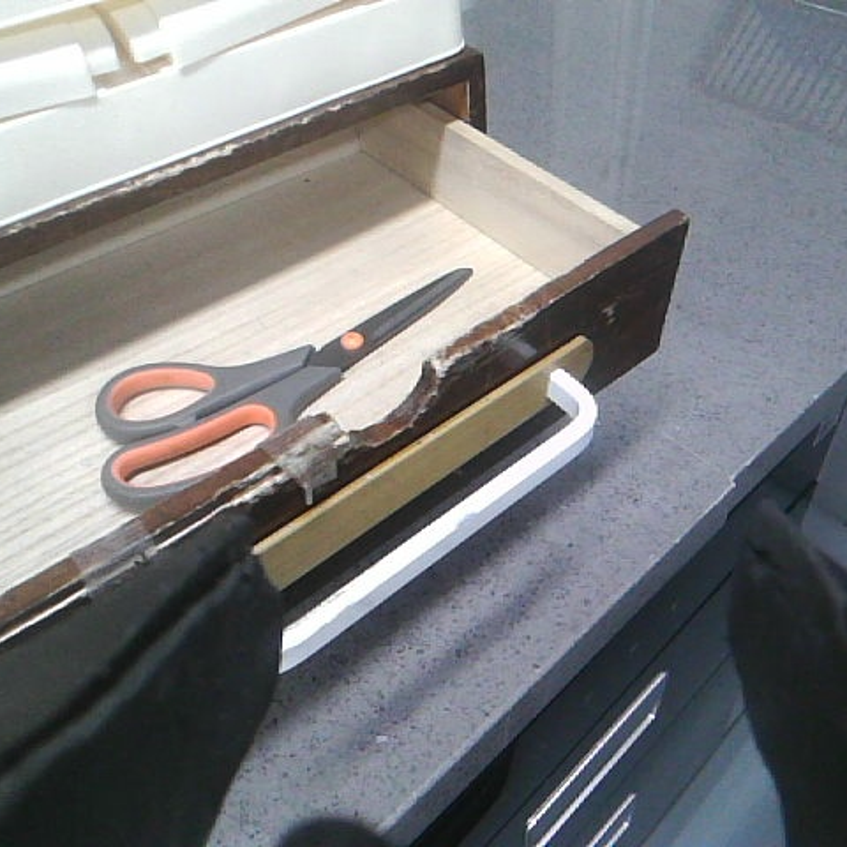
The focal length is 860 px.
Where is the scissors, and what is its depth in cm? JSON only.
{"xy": [267, 392], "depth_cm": 36.6}
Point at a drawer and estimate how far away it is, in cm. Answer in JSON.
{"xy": [232, 256], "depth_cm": 43.8}
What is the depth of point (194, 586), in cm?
9.1
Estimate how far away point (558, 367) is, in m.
0.340
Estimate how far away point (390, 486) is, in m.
0.299
